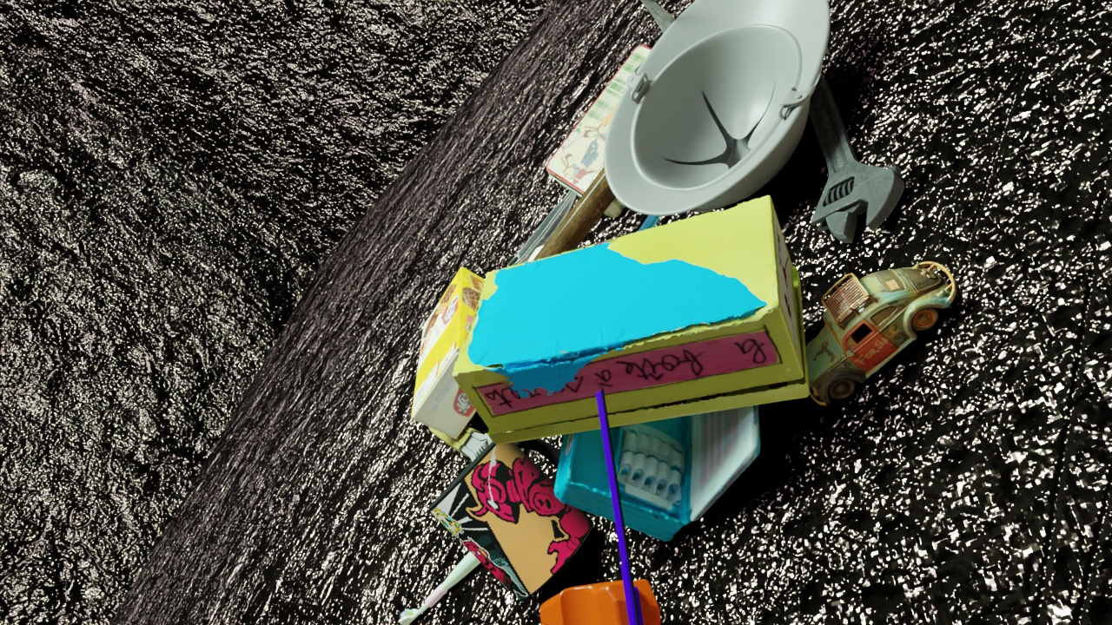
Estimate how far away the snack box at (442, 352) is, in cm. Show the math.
Opposite edges: (461, 267), (449, 438)
True size ≈ 21.2 cm
Size in pixels = √((461 - 449)² + (438 - 267)²) = 171 px
Focal length ≈ 800 px
Distance from the camera = focal length · true size / size in pixels = 800 · 21.2 / 171 = 99.2 cm
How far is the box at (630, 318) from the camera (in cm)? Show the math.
Opposite edges: (453, 367), (801, 313)
True size ≈ 23.9 cm
Size in pixels = √((801 - 453)² + (367 - 313)²) = 352 px
Distance from the camera = focal length · true size / size in pixels = 800 · 23.9 / 352 = 54.3 cm
